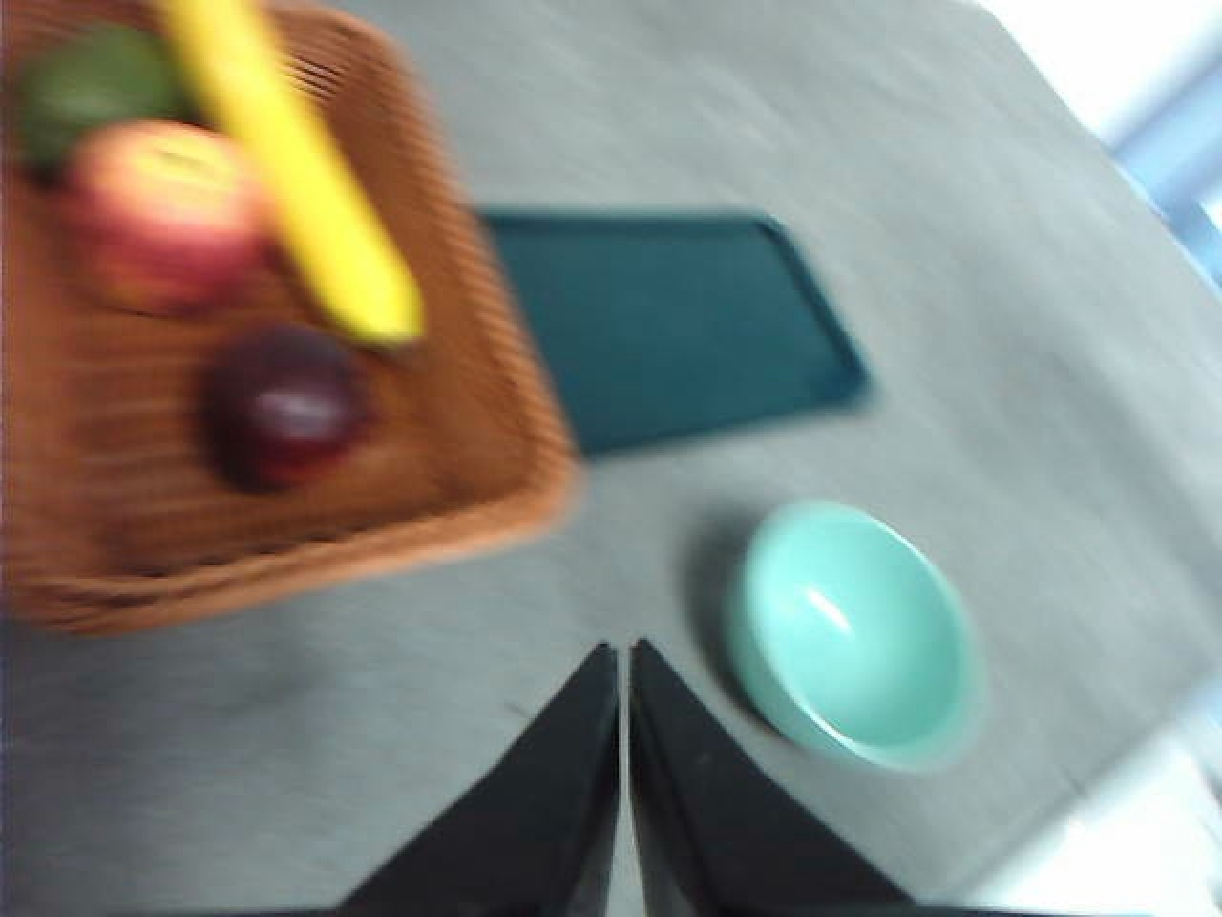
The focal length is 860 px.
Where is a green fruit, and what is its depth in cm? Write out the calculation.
Position in the image: (98, 86)
Endpoints: (18, 126), (169, 61)
Apparent size = √((169 − 18)² + (126 − 61)²) = 164 px
Physical size ≈ 6.5 cm
Depth = focal length × physical size / apparent size = 860 × 6.5 / 164 = 34.1 cm
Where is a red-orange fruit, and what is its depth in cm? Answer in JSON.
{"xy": [163, 213], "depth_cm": 31.5}
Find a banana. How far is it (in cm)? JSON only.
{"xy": [289, 163], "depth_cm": 37.9}
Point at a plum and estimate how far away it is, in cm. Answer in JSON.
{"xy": [293, 404], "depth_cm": 30.4}
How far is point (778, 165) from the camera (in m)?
0.667
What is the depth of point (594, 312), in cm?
49.3
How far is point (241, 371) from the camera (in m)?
0.305
